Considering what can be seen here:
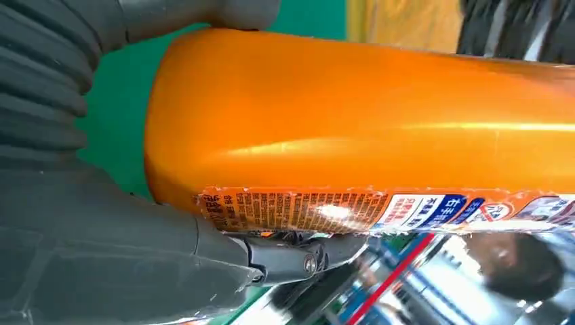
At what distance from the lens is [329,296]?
0.929m

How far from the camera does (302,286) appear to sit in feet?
2.724
